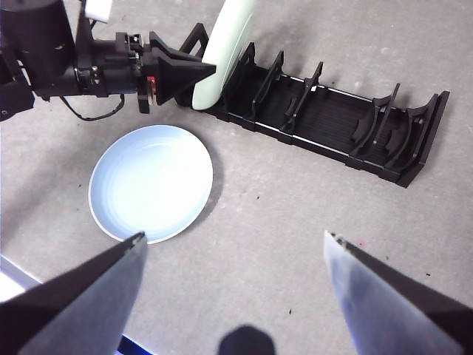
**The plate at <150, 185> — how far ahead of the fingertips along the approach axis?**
38.5 cm

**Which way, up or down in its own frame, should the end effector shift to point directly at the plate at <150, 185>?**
Down

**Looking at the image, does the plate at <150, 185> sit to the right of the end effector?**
No

